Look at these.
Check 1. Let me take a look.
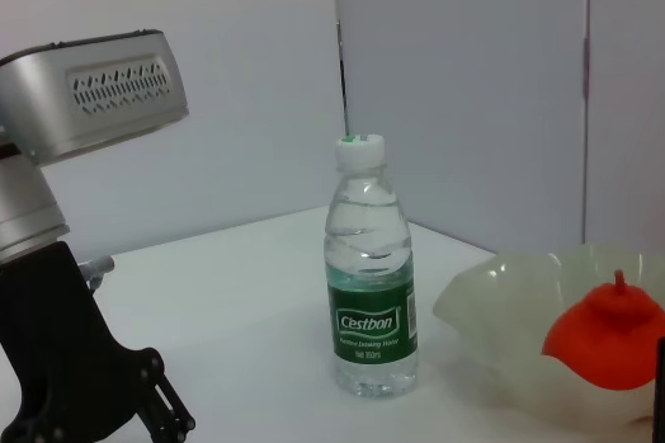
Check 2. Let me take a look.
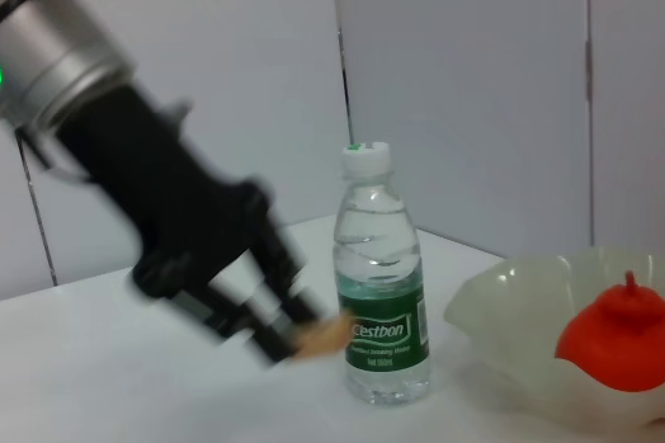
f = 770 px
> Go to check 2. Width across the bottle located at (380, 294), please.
5.8 centimeters.
